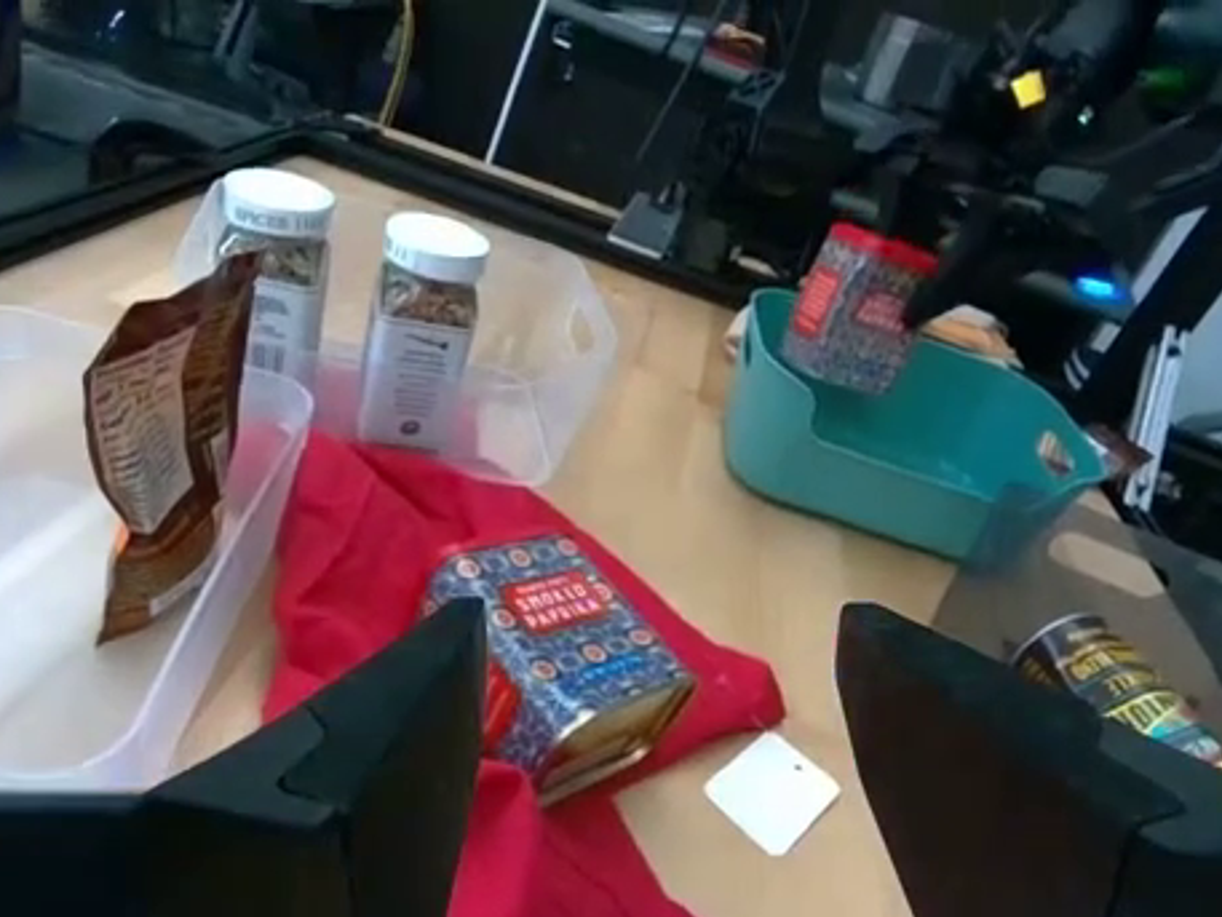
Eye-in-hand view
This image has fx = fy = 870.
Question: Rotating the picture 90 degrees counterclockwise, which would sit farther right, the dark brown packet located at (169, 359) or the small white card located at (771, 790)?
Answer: The small white card

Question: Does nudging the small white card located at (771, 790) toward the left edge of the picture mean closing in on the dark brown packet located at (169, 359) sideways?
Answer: Yes

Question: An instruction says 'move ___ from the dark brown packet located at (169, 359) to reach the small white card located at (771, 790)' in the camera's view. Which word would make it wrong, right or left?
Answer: Left

